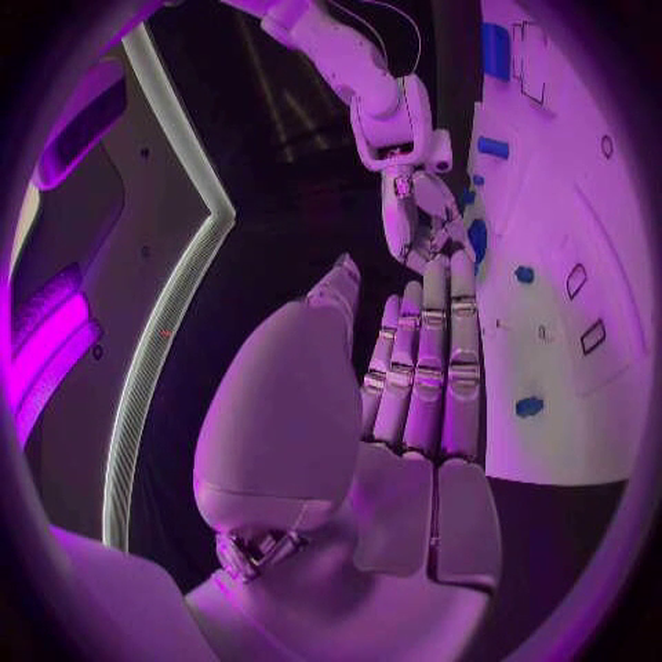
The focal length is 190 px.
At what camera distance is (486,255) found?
24.0cm

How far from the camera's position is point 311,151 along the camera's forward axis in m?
1.03

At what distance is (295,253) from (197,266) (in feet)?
2.57

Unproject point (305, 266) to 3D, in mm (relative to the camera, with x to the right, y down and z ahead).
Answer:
(-154, -268, 948)

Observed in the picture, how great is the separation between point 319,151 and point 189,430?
1587 millimetres

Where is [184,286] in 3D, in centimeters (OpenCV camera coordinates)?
(-105.7, -25.0, 103.8)

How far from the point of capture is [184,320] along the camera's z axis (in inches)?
41.80

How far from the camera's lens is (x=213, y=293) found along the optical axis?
3.512ft

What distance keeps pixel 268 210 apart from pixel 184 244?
654 millimetres

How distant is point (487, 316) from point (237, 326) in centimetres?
103.0

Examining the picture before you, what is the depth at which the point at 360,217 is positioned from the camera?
97.9 centimetres

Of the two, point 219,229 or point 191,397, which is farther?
point 219,229

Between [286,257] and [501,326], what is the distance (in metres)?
1.01

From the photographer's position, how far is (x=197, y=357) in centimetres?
92.4

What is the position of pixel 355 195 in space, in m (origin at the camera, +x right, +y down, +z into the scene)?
(0.129, -0.691, 1.066)

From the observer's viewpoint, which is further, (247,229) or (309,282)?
(247,229)

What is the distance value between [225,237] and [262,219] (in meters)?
0.35

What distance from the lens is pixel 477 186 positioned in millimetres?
229

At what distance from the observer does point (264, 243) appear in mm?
1109

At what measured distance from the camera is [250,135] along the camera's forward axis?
3.283 ft

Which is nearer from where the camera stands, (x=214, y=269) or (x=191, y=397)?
(x=191, y=397)
